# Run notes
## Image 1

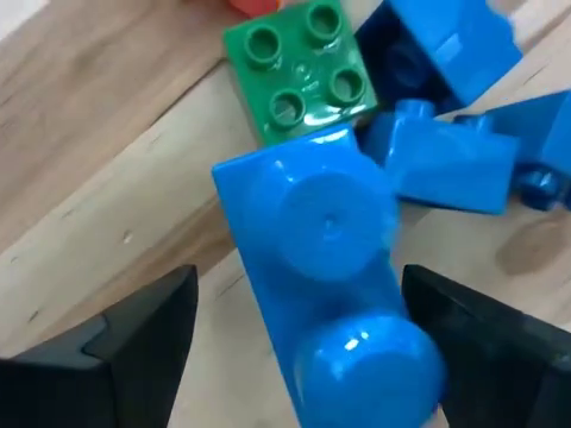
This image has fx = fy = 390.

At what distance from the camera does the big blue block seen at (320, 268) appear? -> Looks like 6.6 cm.
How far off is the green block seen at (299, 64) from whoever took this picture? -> Somewhere near 9.0 cm.
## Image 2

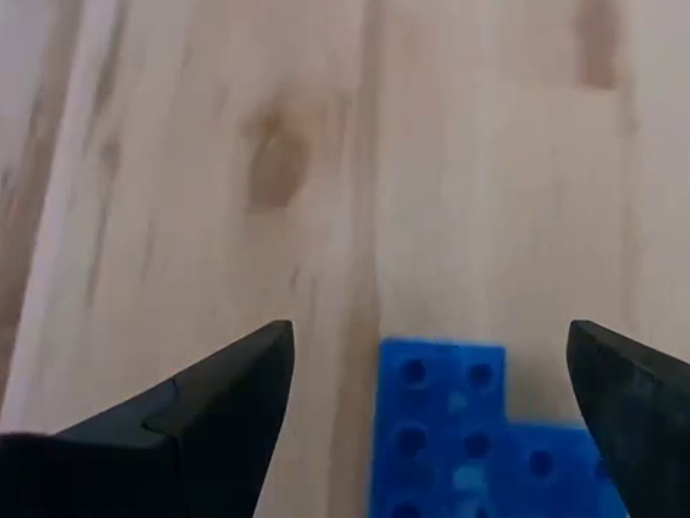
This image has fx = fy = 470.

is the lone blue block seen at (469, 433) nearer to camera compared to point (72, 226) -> Yes.
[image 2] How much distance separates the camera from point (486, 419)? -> Depth: 11.4 cm.
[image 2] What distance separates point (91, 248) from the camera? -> 14.1 cm, roughly.
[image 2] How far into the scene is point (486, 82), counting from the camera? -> Its depth is about 15.2 cm.
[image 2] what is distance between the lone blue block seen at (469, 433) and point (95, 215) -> roughly 12.2 cm
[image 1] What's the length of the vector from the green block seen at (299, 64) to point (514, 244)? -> My estimate is 9.2 cm.
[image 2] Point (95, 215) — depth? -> Somewhere near 14.3 cm.
